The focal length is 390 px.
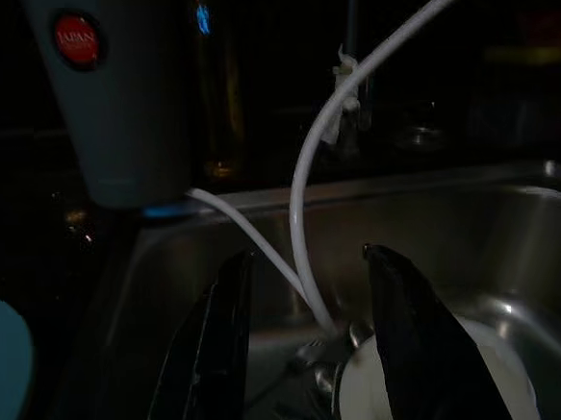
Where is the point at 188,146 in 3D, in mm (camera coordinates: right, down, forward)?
(-99, -68, 414)

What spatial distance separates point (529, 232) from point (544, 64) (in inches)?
7.52

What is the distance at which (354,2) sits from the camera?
409 mm

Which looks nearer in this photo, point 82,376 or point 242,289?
point 242,289

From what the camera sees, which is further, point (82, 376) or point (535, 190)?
point (535, 190)

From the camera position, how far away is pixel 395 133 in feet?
1.57

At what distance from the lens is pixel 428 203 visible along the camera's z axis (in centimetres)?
43.1

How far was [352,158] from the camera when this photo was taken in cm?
45.4

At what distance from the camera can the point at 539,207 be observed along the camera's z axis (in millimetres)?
418

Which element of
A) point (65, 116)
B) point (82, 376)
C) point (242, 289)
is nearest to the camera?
point (242, 289)

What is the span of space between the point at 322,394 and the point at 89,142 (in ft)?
1.14

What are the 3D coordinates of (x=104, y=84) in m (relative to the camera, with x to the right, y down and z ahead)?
(-0.148, -0.106, 0.323)

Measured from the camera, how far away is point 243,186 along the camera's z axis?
16.74 inches

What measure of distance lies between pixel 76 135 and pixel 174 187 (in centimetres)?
10.1

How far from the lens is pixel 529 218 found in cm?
42.7

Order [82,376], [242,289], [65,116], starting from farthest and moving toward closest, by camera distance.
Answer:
[65,116], [82,376], [242,289]

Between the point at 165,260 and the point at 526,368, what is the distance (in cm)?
39.5

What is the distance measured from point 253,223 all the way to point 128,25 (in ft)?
0.70

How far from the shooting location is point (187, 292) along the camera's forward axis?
0.41 meters

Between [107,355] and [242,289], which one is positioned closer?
[242,289]

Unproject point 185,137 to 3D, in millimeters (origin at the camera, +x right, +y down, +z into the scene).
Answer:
(-100, -76, 404)

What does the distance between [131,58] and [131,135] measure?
6.7cm

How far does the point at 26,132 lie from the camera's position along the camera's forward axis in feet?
1.48
